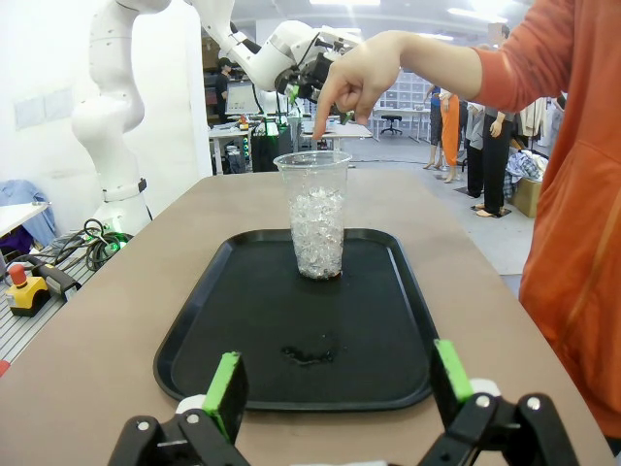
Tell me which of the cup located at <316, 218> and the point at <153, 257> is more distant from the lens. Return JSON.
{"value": "point at <153, 257>"}
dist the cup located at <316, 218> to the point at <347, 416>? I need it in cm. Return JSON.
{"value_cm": 21.8}
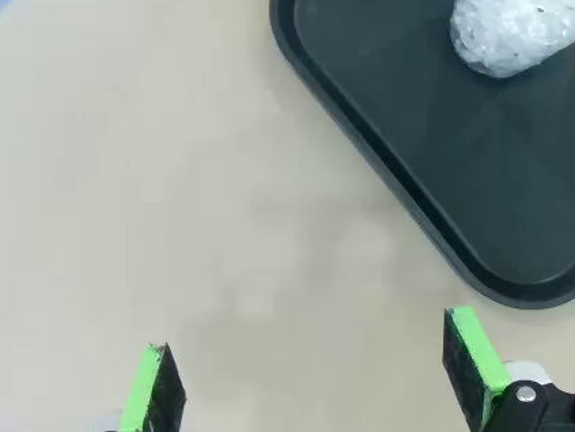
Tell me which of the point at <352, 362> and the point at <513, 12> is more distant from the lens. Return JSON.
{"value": "point at <352, 362>"}
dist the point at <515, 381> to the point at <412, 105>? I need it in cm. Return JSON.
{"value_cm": 21.1}
